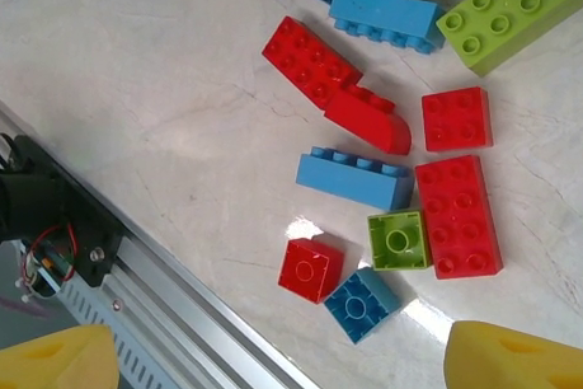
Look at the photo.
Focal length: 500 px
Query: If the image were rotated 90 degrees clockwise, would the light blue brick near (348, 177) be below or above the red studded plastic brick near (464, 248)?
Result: above
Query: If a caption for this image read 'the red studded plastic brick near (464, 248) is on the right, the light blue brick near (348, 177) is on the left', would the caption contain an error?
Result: no
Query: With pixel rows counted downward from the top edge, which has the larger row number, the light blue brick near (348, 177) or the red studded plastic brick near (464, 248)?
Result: the red studded plastic brick
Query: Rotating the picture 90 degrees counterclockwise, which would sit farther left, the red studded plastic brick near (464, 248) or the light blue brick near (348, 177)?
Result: the light blue brick
